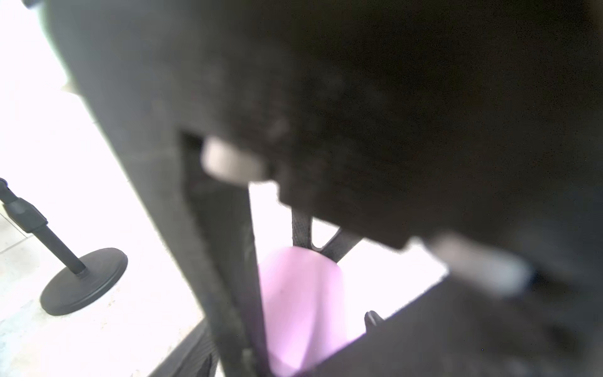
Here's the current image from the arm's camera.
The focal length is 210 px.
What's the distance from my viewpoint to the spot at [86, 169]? 0.414 metres or so.
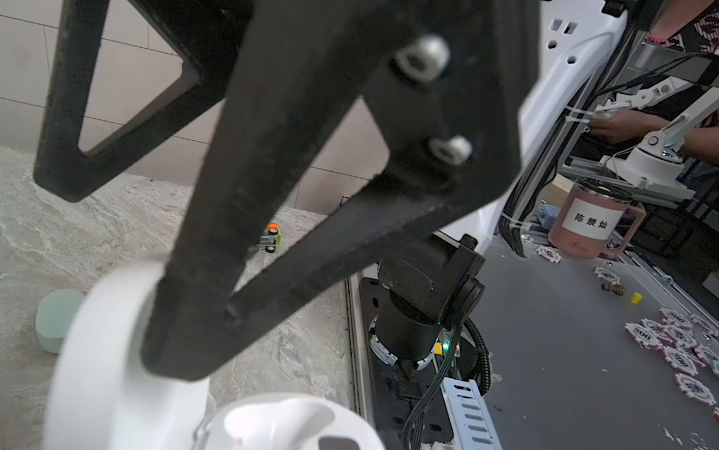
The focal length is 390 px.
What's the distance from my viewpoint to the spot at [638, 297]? 0.702 metres or so.
